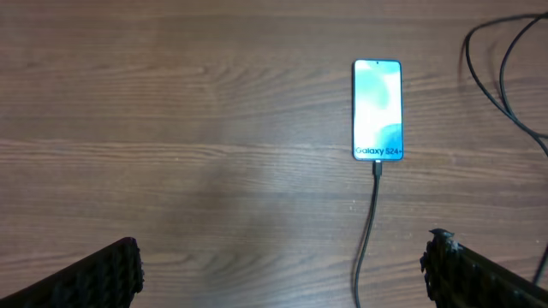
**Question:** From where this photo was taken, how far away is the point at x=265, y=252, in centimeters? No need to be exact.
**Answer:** 41 centimeters

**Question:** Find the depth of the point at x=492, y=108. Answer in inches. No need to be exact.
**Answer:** 17 inches

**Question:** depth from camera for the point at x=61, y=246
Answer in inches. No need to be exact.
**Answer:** 16 inches

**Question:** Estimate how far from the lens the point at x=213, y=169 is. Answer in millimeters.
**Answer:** 417 millimeters

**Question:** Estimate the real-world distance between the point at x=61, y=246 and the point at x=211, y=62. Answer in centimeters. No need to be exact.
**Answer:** 35 centimeters

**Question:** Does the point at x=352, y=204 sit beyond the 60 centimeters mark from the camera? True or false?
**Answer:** False

